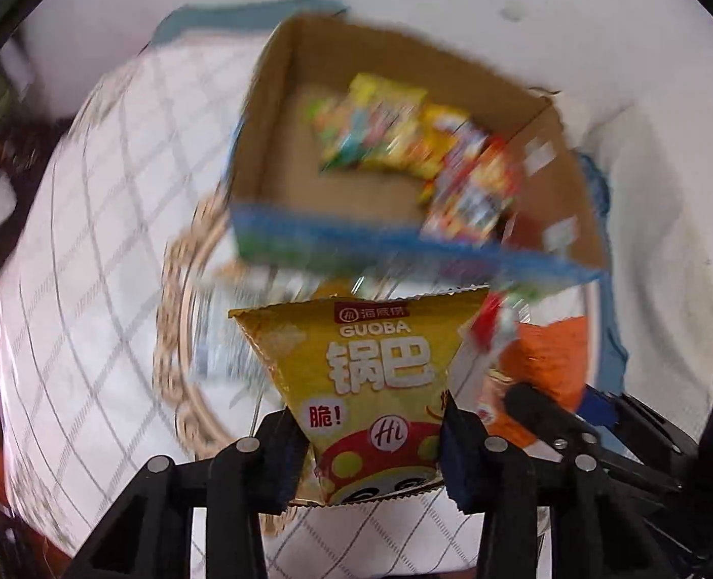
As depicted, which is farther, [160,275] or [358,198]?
[358,198]

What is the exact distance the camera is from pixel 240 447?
7.5 cm

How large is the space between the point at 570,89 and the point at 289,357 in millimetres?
1365

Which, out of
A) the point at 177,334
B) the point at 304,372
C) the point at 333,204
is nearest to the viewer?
the point at 304,372

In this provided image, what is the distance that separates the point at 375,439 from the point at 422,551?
0.302 m

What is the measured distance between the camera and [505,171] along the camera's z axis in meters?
0.338

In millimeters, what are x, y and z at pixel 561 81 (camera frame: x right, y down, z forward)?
(763, -808, 789)

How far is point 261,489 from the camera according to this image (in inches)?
2.56

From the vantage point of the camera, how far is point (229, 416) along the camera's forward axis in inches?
9.16

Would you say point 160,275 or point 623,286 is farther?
point 623,286

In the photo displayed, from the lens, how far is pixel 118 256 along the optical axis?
0.724 feet

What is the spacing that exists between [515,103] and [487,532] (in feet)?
1.324

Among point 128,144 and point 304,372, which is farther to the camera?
point 128,144

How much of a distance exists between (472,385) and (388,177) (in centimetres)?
23.0

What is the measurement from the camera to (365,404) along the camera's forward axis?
0.088 metres

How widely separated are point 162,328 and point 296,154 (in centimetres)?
20.3

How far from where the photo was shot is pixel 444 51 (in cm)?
23.9

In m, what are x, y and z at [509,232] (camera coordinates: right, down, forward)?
(0.174, -0.067, 0.321)

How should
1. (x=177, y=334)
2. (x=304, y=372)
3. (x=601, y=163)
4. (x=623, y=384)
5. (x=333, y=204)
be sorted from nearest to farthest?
1. (x=304, y=372)
2. (x=177, y=334)
3. (x=333, y=204)
4. (x=623, y=384)
5. (x=601, y=163)

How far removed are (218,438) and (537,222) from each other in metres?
0.400

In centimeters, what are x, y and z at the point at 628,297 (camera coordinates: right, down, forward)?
(95.7, 1.1, 78.6)

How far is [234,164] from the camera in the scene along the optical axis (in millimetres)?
170

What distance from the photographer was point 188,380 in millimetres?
226
